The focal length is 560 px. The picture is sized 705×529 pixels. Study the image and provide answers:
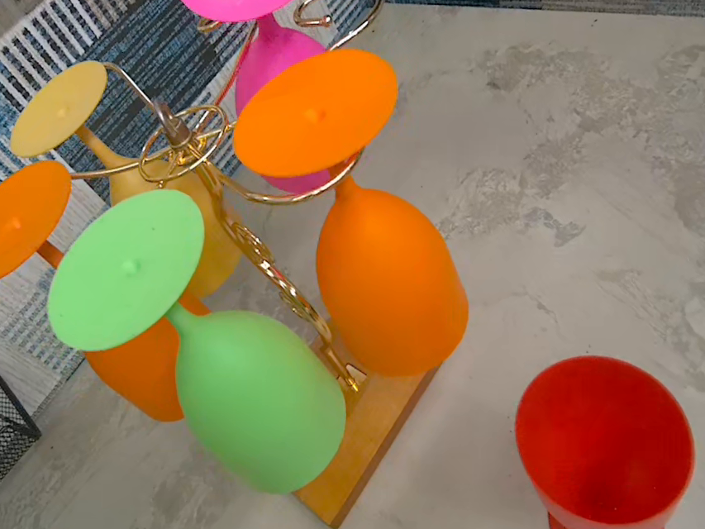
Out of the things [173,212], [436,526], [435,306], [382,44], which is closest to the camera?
[173,212]

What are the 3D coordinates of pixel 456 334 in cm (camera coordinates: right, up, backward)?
(6.0, -3.8, -33.8)

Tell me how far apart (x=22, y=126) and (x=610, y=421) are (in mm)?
402

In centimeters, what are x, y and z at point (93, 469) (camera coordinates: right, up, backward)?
(-29.3, -21.5, -61.0)

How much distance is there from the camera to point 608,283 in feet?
1.72

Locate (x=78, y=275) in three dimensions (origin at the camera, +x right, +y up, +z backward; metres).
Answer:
(-0.120, -0.004, -0.235)

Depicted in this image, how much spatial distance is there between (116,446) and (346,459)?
11.39 inches

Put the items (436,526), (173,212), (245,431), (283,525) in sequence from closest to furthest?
(173,212), (245,431), (436,526), (283,525)

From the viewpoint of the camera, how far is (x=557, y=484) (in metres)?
0.36

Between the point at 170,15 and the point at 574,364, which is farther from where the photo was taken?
the point at 170,15

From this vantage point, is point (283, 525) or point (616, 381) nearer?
point (616, 381)

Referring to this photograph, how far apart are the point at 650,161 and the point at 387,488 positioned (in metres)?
0.40

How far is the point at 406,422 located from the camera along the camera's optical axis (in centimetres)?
51.7

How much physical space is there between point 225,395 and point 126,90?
542 millimetres

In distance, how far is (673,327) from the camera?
1.591ft

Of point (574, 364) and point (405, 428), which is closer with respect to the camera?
point (574, 364)

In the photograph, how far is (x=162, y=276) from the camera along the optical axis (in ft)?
0.72

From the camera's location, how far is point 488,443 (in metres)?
0.48

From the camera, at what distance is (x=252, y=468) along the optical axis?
0.990ft

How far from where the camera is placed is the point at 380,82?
0.24 meters

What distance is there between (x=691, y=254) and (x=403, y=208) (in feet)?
1.13

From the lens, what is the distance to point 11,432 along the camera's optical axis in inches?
23.84

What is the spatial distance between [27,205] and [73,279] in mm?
78
